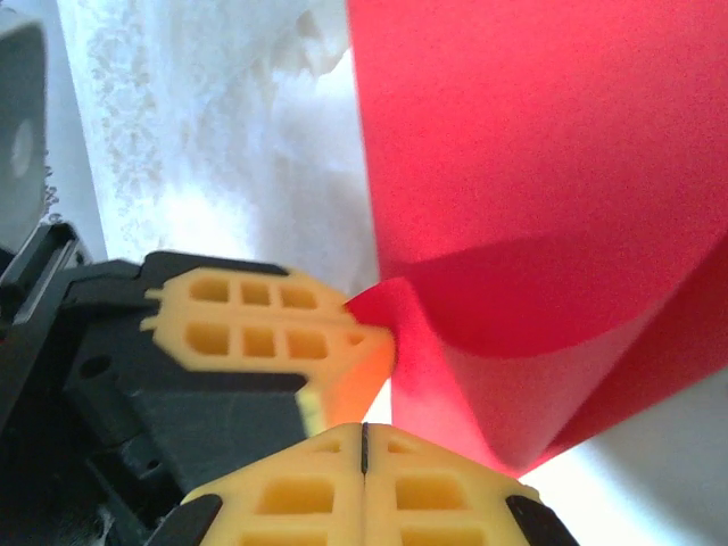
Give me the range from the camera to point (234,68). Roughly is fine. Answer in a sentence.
Point (234,68) lies at roughly 7in from the camera.
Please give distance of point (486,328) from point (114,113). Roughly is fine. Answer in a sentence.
The actual distance between point (486,328) and point (114,113) is close to 15in.
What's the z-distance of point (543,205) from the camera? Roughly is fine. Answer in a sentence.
The distance from the camera to point (543,205) is 3in.
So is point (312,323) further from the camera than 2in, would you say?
yes
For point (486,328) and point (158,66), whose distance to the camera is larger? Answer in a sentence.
Of point (486,328) and point (158,66), the one with the larger depth is point (158,66).
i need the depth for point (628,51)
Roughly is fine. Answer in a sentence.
Point (628,51) appears at a camera distance of 3in.
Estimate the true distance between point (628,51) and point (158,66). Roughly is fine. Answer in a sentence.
The distance from point (628,51) to point (158,66) is 10in.
